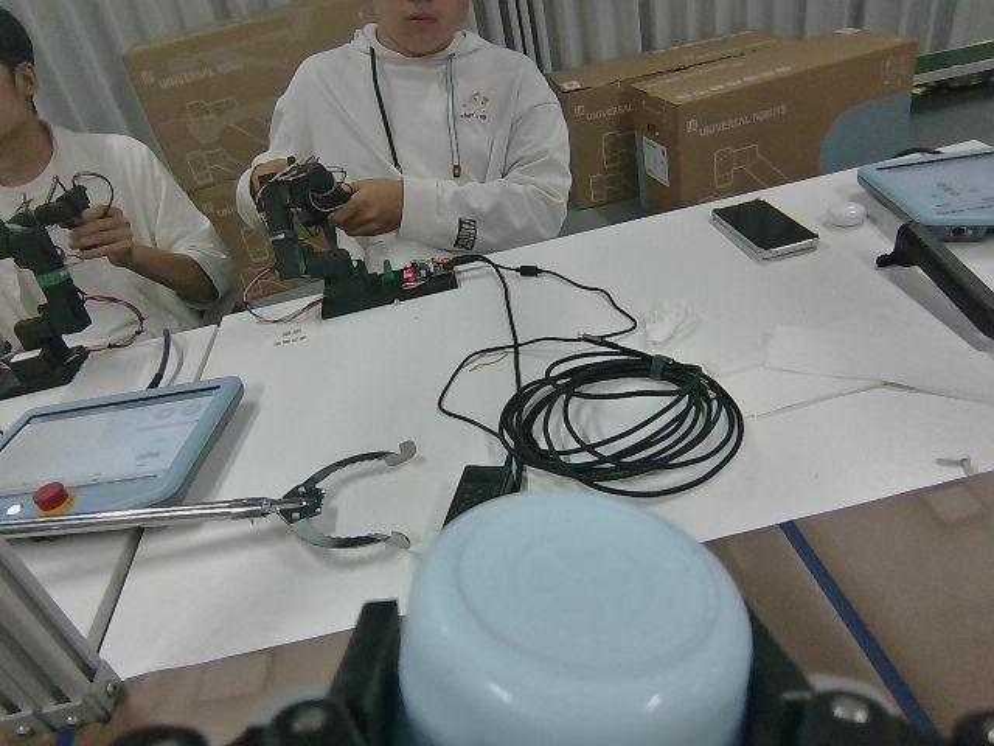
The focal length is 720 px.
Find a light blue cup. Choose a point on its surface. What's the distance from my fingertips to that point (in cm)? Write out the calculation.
Where the fingertips would meet: at (553, 633), depth: about 16.0 cm
Light blue cup: at (570, 620), depth: about 11.2 cm
Ahead = object depth - fingertip depth = 11.2 - 16.0 = -4.8 cm
Right of the fingertips: about -0.1 cm
Down from the fingertips: about -1.9 cm
Total distance = sqrt(ahead^2 + right^2 + down^2) = sqrt((-4.8)^2 + (-0.1)^2 + (-1.9)^2) = 5.2 cm
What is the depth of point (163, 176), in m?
1.38
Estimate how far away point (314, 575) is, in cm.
62.1
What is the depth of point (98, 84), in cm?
280.7
